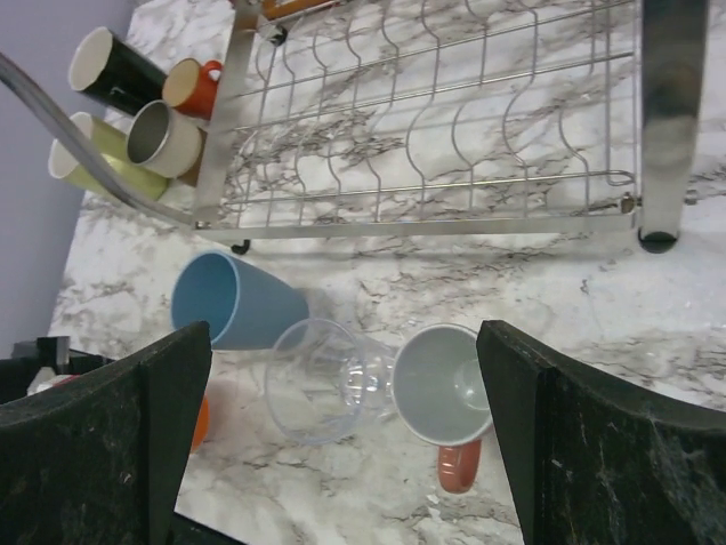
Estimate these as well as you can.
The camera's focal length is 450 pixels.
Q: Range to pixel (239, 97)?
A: Maybe 474 millimetres.
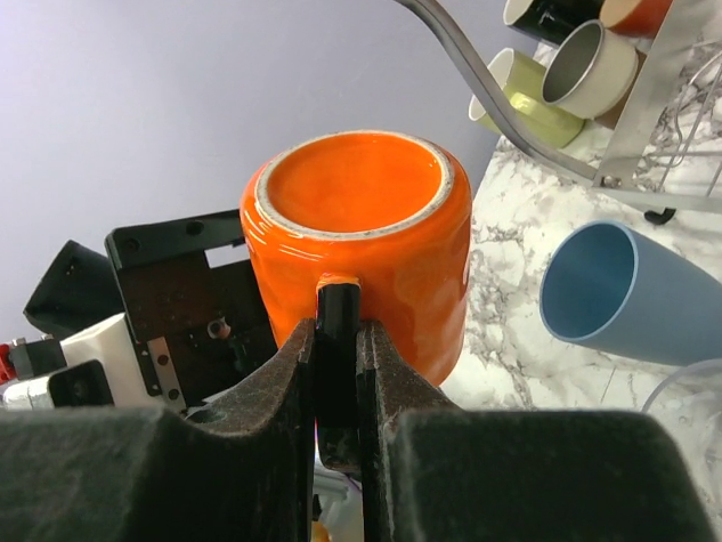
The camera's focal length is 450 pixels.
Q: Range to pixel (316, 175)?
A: Maybe 166 millimetres.
